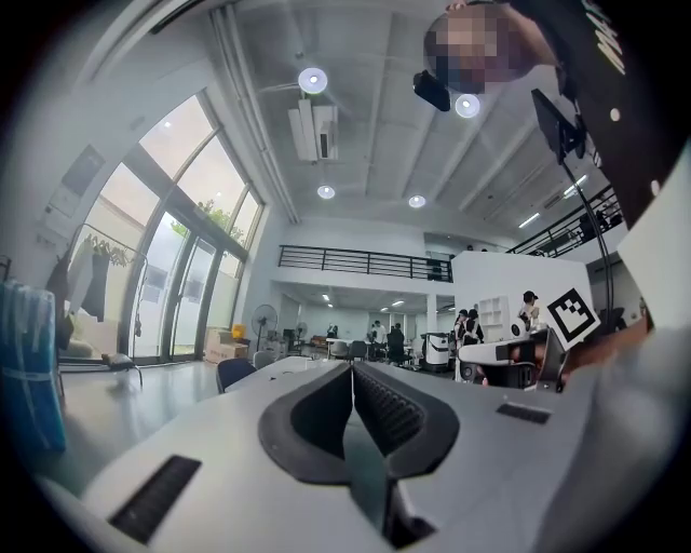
Give the 3D distance separating the spot at x=404, y=291 and the spot at x=439, y=265. (Unit: feet)
Answer:
They're about 6.4 ft apart.
what depth is the spot at x=439, y=265 at
(Unit: feet)
Answer:
I'd estimate 18.4 ft.
The spot at x=424, y=371 to the spot at x=343, y=208, how far, in feet?
Answer:
It's about 19.9 ft.
please estimate depth for the spot at x=211, y=306
(Unit: feet)
Answer:
Estimated at 9.2 ft.
What depth would a depth sensor at the camera report for the spot at x=306, y=264, in feet?
Answer:
Somewhere near 17.8 ft.
Tell me the distance from the viewpoint to the spot at x=343, y=208. (Unit: feet)
Answer:
Around 19.6 ft.
is the spot at x=404, y=291 closer than 10 ft to the camera
Reply YES or NO.
Answer:
NO
the depth at the spot at x=424, y=371, in feet?
Answer:
12.6 ft, roughly.
